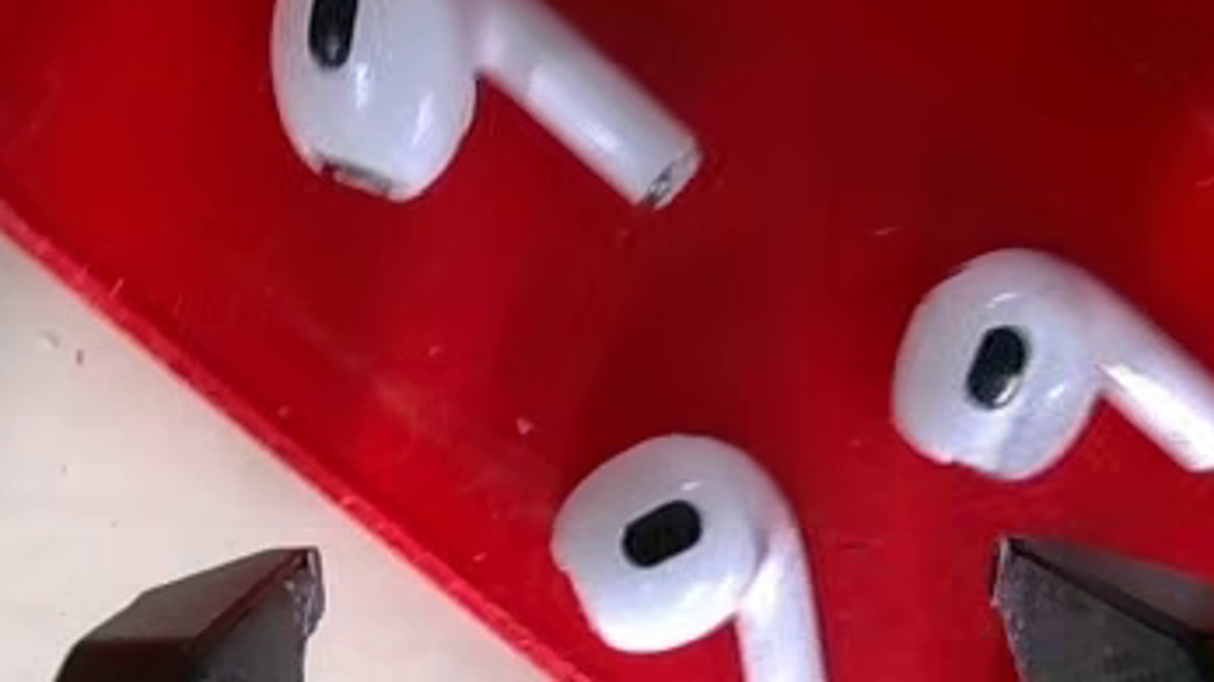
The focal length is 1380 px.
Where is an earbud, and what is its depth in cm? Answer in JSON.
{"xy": [393, 19], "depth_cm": 10.2}
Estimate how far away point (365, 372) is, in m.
0.122
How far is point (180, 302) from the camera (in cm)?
11.8
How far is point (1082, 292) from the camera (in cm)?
12.4
